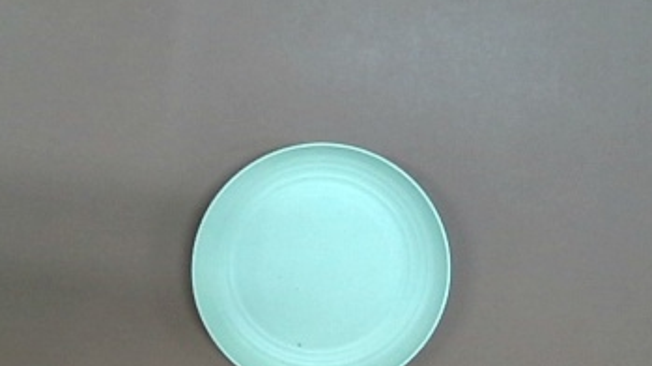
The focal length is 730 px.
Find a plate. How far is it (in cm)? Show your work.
Pixel: (322, 243)
Endpoints: (193, 268), (449, 268)
Apparent size = 449 − 193 = 256 px
True size ≈ 22.4 cm
Depth = focal length × true size ÷ apparent size = 730 × 22.4 ÷ 256 = 63.9 cm
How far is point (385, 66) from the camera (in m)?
0.621
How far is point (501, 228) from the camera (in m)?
0.646
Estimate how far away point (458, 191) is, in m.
0.640
